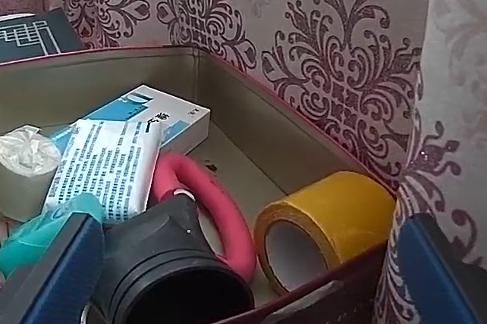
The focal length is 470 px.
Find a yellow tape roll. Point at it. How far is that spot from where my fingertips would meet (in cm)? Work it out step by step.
Where the fingertips would meet: at (255, 225), depth ≈ 12.9 cm
Yellow tape roll: at (340, 215), depth ≈ 19.3 cm
Ahead = object depth - fingertip depth = 19.3 - 12.9 = 6.4 cm
Right of the fingertips ≈ 3.7 cm
Down from the fingertips ≈ 1.4 cm
Total distance = √(ahead² + right² + down²) = √(6.4² + 3.7² + 1.4²) = 7.5 cm
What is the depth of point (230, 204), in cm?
25.3
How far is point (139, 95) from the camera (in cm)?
34.4
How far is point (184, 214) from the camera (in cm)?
19.1
